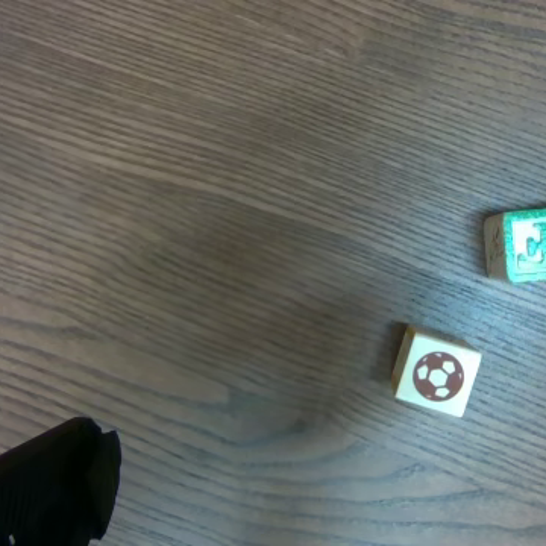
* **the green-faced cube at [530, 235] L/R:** Right.
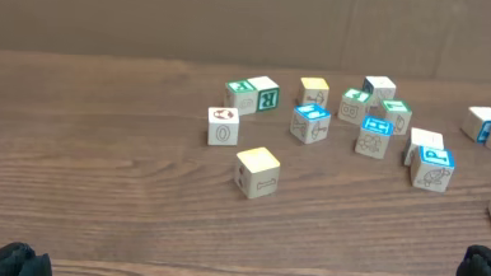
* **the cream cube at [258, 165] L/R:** Right.
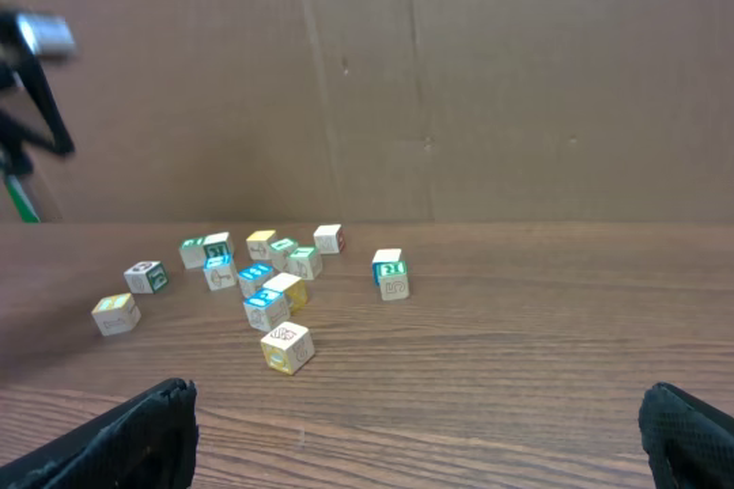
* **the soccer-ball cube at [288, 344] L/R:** Left.
